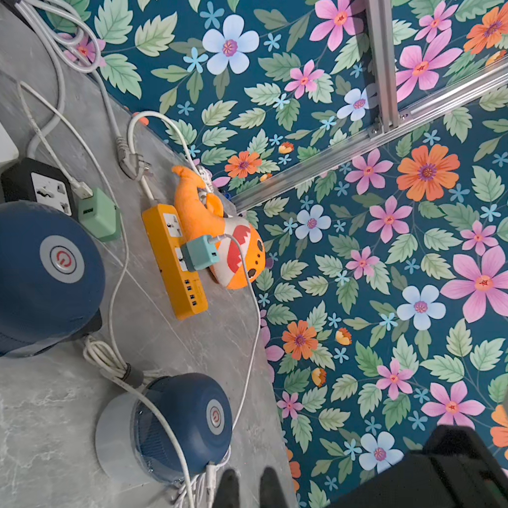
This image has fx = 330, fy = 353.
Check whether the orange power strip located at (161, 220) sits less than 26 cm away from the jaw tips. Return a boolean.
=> False
